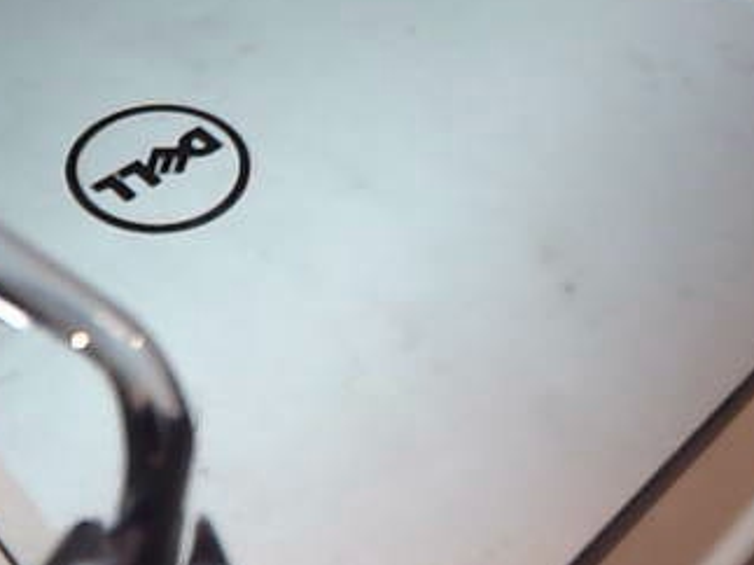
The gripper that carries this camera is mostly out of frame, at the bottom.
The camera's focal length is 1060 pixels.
- gripper to the laptop near column 470, row 197: go left or go right?
- right
- If we only count the gripper's forward direction, how far is the laptop near column 470, row 197 from the fingertips, in millimetres?
- 130 millimetres
